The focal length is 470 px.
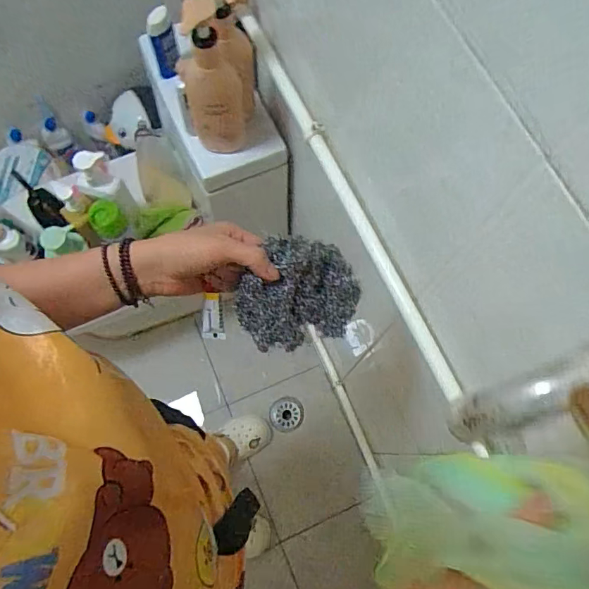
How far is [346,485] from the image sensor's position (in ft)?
4.230

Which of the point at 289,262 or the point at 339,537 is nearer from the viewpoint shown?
the point at 289,262

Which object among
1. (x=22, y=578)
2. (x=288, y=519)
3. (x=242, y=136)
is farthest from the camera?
(x=288, y=519)

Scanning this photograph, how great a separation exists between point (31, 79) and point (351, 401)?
116.8 cm

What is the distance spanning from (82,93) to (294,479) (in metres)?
1.202

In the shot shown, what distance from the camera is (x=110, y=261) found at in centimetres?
41.2

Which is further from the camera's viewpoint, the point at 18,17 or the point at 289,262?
the point at 18,17

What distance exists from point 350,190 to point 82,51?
0.941 m

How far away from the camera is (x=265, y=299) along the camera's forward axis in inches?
16.74

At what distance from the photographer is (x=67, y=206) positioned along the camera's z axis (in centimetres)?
88.8

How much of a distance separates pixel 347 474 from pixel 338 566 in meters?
0.225

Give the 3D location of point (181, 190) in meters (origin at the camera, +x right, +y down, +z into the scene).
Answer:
(-0.244, -0.224, 1.015)

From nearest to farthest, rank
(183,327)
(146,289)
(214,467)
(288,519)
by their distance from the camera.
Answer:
(146,289)
(214,467)
(288,519)
(183,327)

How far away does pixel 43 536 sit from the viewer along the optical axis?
225mm

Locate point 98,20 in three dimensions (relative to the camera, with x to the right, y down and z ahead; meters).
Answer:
(-0.461, -0.643, 1.106)

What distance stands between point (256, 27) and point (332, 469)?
1084 millimetres

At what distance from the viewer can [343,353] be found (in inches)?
46.66

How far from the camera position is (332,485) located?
1296 mm

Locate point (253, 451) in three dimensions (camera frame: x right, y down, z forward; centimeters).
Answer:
(-11.1, 43.3, 129.5)

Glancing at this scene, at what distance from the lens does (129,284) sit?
1.369 ft

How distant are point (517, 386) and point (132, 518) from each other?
223 mm

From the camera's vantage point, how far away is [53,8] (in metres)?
1.080

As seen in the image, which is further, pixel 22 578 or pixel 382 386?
pixel 382 386
